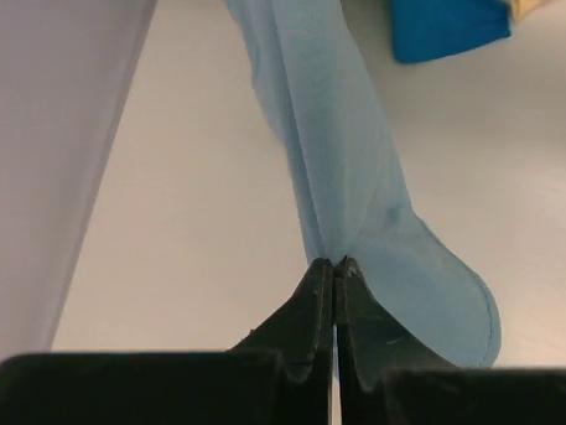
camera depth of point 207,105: 0.499 m
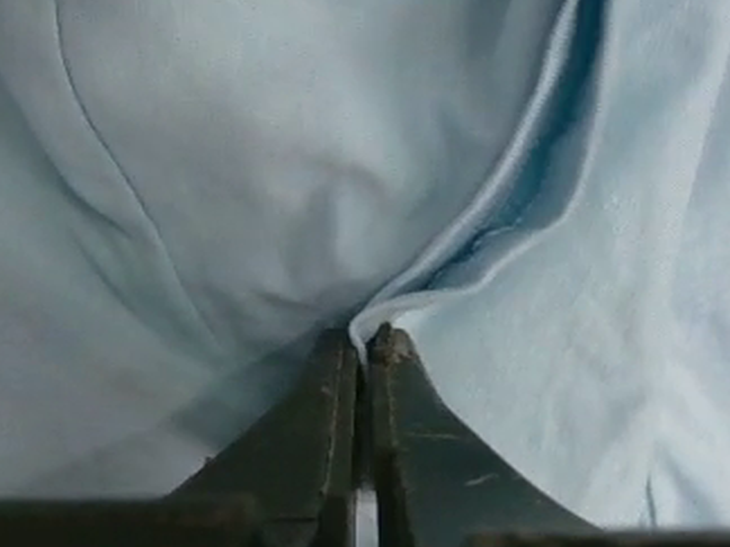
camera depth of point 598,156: 0.142 m
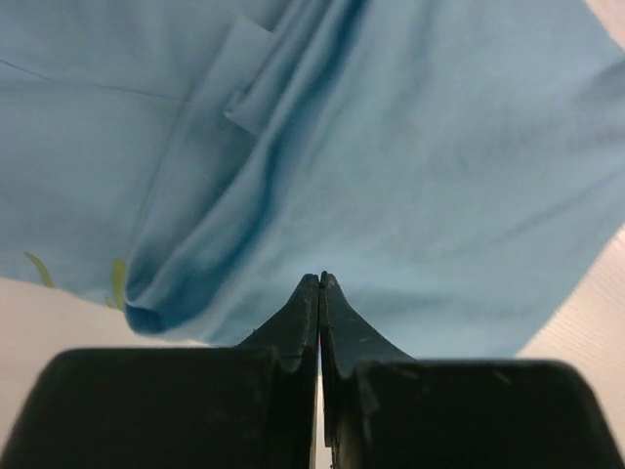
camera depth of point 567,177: 0.201 m
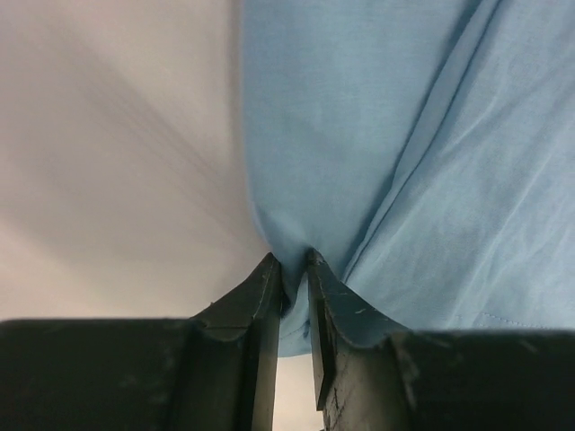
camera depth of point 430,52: 0.117 m
